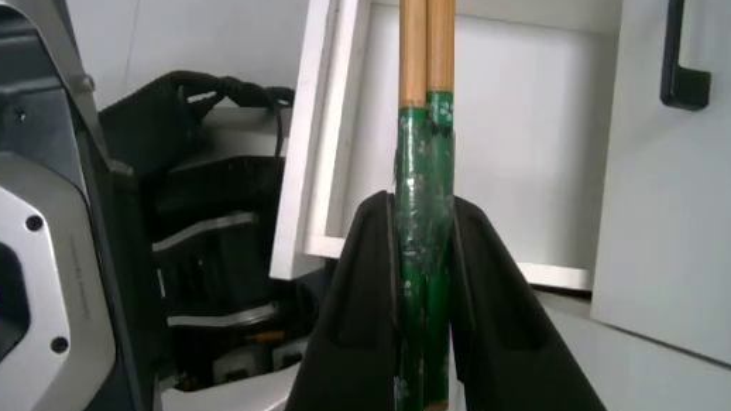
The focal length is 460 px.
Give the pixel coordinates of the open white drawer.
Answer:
(529,139)

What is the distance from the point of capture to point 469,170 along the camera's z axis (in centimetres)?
53.4

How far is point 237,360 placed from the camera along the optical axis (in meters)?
0.765

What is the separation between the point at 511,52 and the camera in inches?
21.50

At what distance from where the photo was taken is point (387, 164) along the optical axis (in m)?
0.546
